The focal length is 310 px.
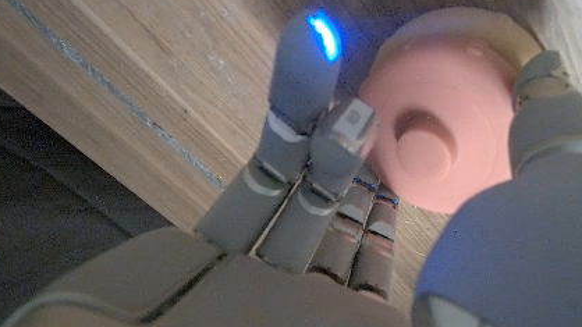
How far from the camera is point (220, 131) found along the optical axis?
302 millimetres

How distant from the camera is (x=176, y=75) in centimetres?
28.1

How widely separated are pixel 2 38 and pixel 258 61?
13.92 inches

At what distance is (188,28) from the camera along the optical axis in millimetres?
236

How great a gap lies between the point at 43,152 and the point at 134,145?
21.8 cm

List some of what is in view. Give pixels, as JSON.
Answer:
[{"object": "pink ring", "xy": [439, 113]}]

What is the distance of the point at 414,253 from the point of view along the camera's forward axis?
26.6 cm

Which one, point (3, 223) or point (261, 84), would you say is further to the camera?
point (3, 223)

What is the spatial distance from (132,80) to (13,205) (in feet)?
1.115

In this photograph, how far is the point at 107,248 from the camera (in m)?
0.560

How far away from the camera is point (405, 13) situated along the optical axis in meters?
0.145

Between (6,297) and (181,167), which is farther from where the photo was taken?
(6,297)

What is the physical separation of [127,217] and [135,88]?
0.323 meters

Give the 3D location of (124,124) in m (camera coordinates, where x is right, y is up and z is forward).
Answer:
(-0.186, 0.038, 0.402)

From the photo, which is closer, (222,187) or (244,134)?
(244,134)

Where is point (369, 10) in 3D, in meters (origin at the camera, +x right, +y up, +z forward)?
(0.039, 0.068, 0.154)

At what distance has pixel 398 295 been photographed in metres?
0.338

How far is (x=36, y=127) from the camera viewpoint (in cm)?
56.6
